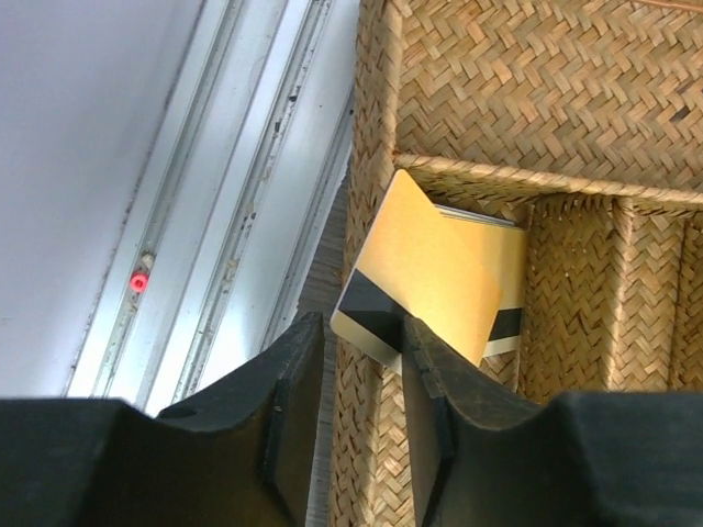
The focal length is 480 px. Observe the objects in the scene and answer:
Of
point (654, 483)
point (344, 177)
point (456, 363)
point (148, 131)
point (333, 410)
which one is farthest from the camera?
point (148, 131)

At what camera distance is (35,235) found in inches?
8.77

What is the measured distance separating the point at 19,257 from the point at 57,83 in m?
0.082

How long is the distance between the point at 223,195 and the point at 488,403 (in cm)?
16.7

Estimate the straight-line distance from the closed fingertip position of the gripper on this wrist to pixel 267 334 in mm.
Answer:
77

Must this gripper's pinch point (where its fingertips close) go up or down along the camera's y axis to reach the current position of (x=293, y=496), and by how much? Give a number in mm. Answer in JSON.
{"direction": "down", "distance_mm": 24}

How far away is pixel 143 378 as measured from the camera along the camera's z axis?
218 mm

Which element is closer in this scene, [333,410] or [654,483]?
[654,483]

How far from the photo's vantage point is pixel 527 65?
199 mm

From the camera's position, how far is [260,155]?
0.697 ft

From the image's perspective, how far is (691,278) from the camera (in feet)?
0.681

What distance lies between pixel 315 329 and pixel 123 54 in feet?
0.585

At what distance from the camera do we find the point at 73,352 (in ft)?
0.745

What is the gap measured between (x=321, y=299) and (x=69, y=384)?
0.131 metres

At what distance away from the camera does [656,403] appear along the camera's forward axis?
0.107 feet

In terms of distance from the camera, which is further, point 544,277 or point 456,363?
point 544,277

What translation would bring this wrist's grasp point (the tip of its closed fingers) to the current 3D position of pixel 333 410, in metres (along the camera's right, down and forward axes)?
(-0.009, 0.036, 0.026)

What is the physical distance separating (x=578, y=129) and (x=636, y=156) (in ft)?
0.101

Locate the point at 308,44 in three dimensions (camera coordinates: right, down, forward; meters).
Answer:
(-0.019, -0.097, 0.210)

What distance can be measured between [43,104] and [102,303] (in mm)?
95

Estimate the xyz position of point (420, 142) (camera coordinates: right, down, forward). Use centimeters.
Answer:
(2.8, -4.9, 19.0)

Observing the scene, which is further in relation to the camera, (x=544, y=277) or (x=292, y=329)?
(x=544, y=277)

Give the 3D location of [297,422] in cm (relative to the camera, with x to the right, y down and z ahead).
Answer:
(-1.0, 3.0, 8.8)

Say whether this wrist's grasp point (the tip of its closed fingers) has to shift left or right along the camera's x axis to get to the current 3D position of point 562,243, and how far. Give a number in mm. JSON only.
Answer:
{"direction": "right", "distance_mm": 81}

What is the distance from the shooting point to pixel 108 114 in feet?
0.737

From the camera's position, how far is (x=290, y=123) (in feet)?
0.693

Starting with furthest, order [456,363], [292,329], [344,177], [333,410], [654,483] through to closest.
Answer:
[344,177], [333,410], [292,329], [456,363], [654,483]
